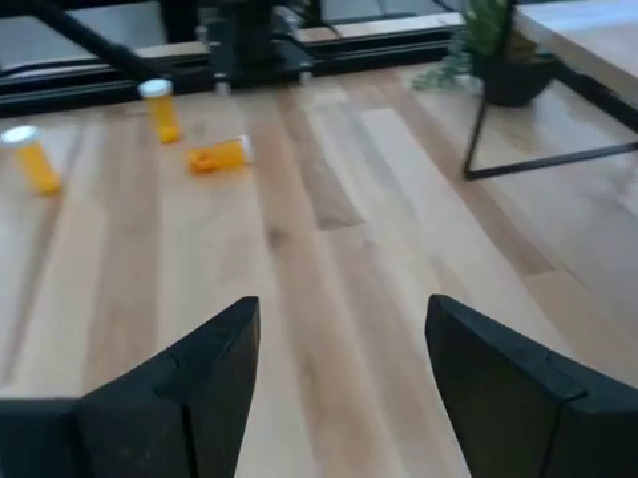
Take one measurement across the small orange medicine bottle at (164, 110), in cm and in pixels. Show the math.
Physical span ≈ 6.5 cm
Edges: (151, 80), (178, 140)
Span in pixels = √((178 − 151)² + (140 − 80)²) = 66 px
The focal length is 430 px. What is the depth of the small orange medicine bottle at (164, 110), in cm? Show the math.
Distance from the camera = focal length × physical span ÷ span in pixels = 430 × 6.5 ÷ 66 = 42.3 cm
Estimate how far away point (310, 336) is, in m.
0.29
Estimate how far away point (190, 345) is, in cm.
7.5
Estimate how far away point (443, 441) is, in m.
0.24
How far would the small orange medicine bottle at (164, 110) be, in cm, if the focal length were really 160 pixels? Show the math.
Distance from the camera = focal length × physical span ÷ span in pixels = 160 × 6.5 ÷ 66 = 15.8 cm
